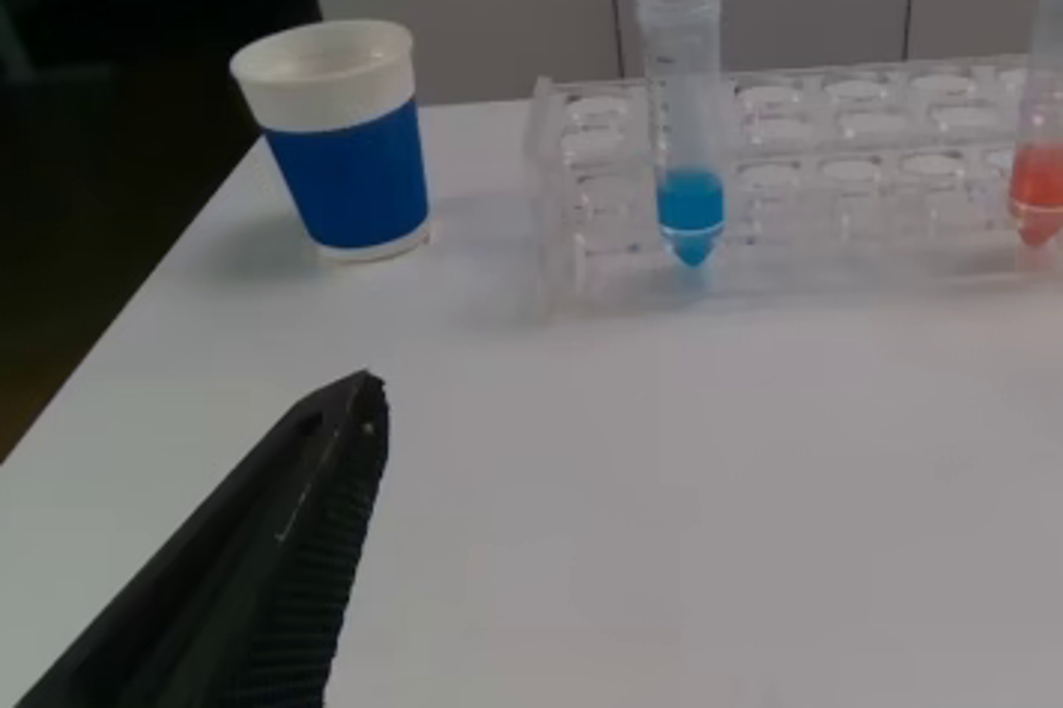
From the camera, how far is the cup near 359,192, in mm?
436mm
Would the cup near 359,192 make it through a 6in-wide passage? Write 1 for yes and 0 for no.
1
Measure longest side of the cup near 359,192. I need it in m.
0.106m
